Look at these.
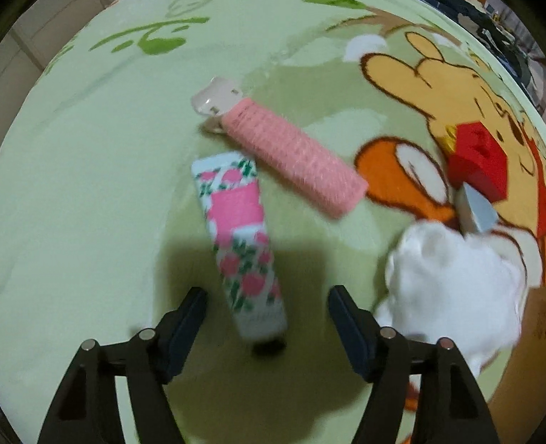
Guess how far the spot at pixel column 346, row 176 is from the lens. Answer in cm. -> 10.1 centimeters.
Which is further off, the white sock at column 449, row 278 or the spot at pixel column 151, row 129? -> The spot at pixel column 151, row 129.
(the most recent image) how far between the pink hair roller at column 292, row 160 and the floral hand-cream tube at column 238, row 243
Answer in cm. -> 4.7 centimeters.
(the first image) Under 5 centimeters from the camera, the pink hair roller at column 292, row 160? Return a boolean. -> False
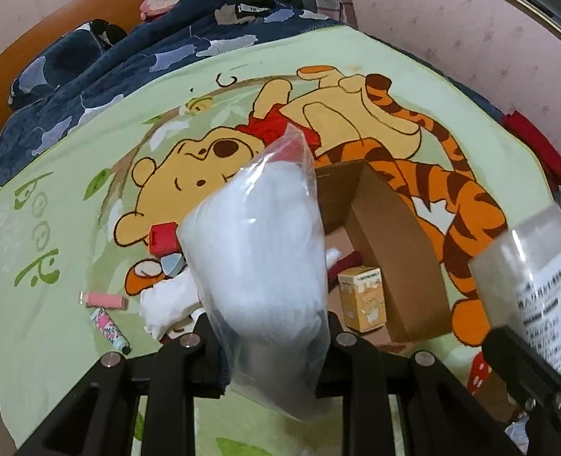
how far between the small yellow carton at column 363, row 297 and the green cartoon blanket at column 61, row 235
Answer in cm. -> 63.3 centimeters.
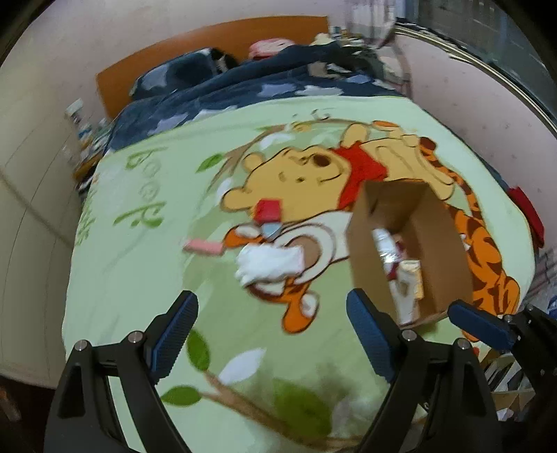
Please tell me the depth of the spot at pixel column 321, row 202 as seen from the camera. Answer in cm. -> 49.4 centimeters.
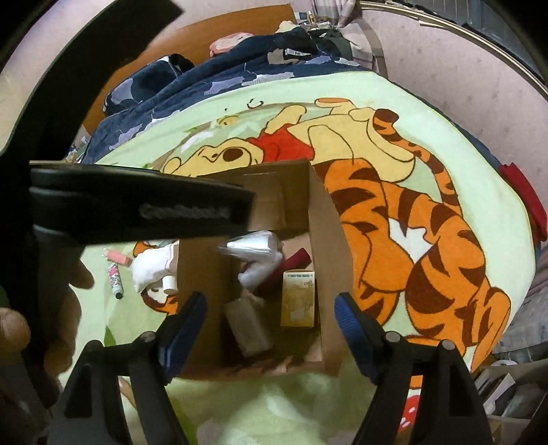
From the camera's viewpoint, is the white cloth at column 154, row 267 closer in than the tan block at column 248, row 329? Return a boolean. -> False
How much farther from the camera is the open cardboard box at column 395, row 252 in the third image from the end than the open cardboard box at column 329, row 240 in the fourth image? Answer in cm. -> 8.3 centimeters.
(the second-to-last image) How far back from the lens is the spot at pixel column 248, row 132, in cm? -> 68.0 centimeters.
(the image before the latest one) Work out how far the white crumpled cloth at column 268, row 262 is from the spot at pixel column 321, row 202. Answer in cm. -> 20.2 centimeters.
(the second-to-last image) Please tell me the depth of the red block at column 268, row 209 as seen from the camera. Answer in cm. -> 46.3 centimeters.
